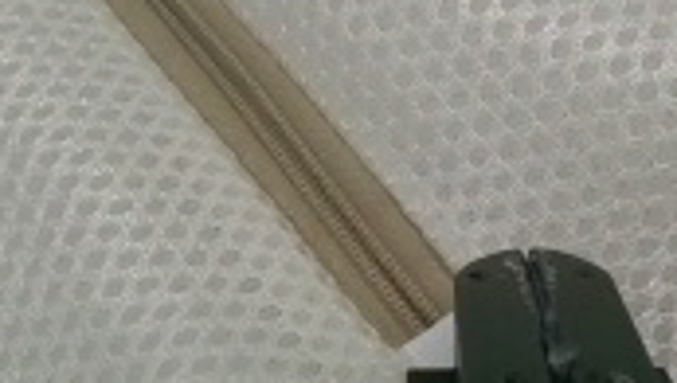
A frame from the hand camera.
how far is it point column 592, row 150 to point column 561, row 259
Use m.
Just about 0.015 m.
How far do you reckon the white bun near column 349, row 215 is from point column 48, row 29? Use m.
I can't find the white bun in this picture.
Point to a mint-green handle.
I don't see any mint-green handle in this image.
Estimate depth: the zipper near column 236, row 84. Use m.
Close to 0.127 m.
